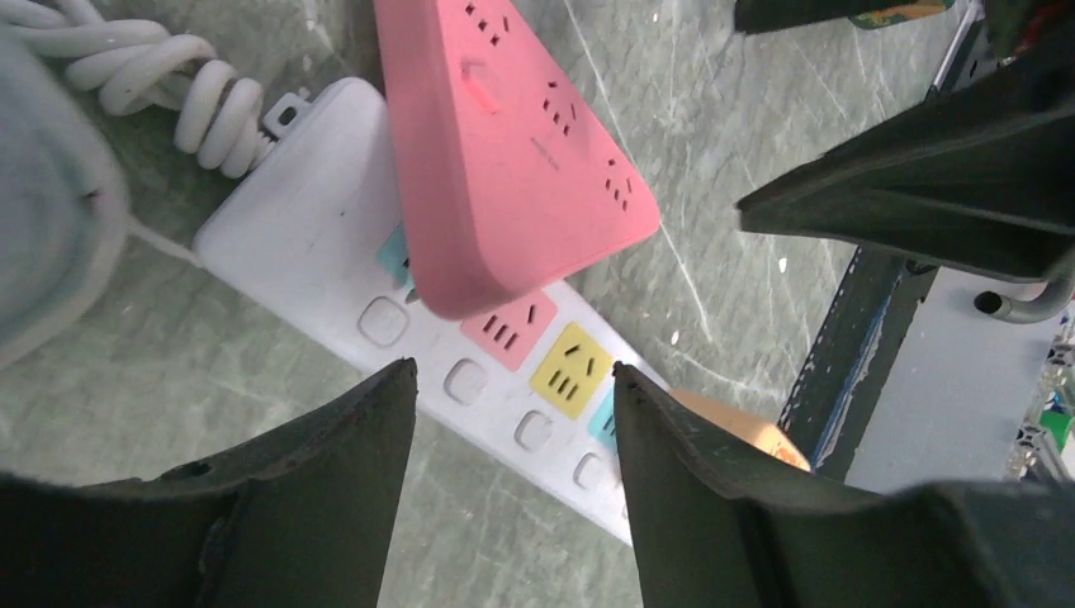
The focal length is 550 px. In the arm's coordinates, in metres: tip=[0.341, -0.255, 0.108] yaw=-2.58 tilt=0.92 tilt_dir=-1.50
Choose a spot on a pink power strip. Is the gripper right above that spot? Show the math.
Pink power strip: pixel (527, 196)
Spot straight below the gripper: (427, 336)
Offset right in the image ≈ 0.021 m
Offset up in the image ≈ 0.050 m
Image right, in the arm's axes = (cos(yaw), sin(yaw)) = (cos(-2.58), sin(-2.58)) = (-0.846, -0.533)
Image up, in the arm's axes = (-sin(yaw), cos(yaw)) = (0.533, -0.846)
Move = offset right * image right + offset up * image up = 0.021 * (-0.846, -0.533) + 0.050 * (0.533, -0.846) = (0.009, -0.053) m
Target = tip + move = (0.341, -0.255) + (0.009, -0.053) = (0.350, -0.308) m
Length of the move = sqrt(0.009^2 + (-0.053)^2) = 0.054 m
Lined up (within 0.02 m)? 0.054 >= 0.02, so no
